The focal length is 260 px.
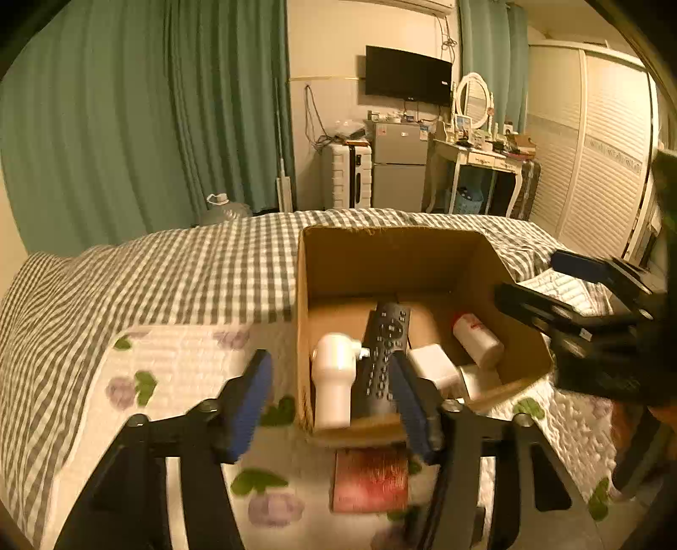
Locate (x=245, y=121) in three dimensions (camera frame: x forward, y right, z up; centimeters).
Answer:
(162.9, -63.8, 129.4)

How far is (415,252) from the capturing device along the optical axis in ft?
0.951

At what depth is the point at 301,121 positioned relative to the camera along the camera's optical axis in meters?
1.687

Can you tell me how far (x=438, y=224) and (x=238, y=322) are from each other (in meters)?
0.432

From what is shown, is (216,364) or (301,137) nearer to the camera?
(216,364)

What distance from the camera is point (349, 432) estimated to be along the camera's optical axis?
143 millimetres

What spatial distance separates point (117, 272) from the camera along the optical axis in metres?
0.358

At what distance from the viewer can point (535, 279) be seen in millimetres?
333

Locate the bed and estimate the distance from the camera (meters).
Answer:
(178, 271), 0.364 meters

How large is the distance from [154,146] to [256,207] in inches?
40.93

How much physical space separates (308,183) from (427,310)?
1952mm

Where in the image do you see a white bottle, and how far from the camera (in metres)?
(476, 341), 0.241 metres

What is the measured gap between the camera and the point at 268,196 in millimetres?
2083

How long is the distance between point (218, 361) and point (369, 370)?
0.538 feet

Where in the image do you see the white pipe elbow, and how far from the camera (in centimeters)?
(334, 381), 22.8 centimeters

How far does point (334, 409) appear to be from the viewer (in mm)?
214

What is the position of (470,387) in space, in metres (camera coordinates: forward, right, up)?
(0.226, 0.146, -0.100)

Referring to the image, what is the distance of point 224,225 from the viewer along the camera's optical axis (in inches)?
18.35

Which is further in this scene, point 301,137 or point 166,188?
point 301,137

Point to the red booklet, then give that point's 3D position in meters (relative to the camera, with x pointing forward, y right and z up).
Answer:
[370, 478], at (0.193, 0.039, -0.175)

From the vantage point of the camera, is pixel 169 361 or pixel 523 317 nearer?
pixel 523 317
